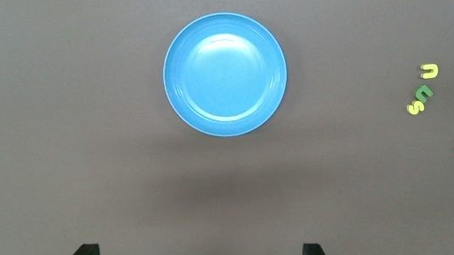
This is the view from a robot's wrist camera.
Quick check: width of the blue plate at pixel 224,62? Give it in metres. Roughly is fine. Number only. 0.20
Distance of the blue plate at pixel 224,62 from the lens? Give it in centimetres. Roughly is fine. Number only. 56
